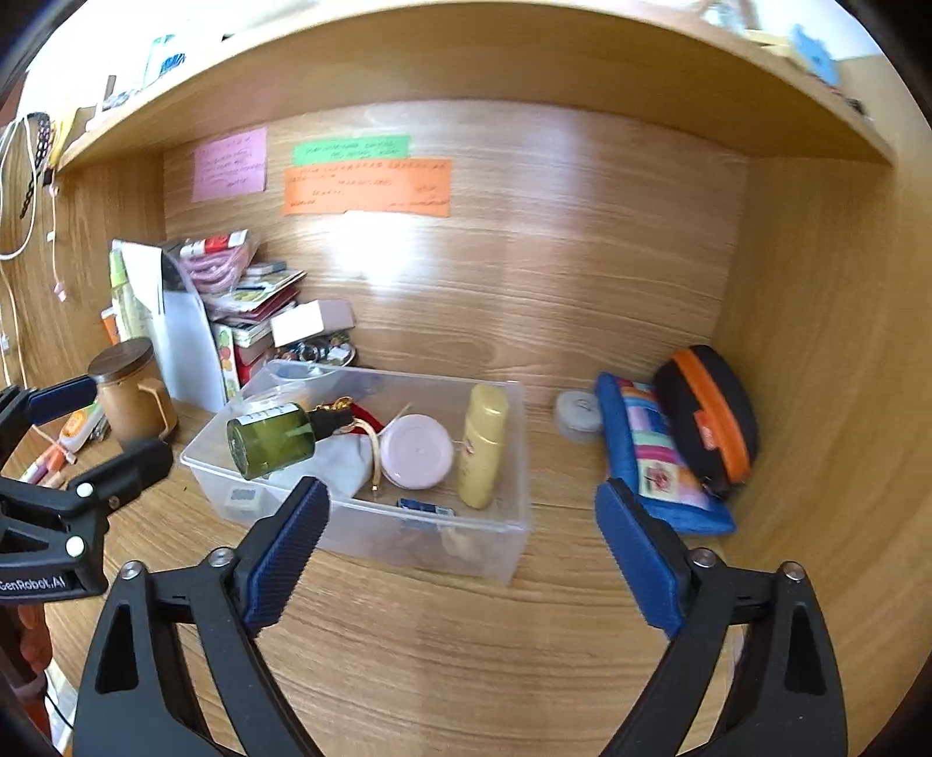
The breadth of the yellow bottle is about 30 mm.
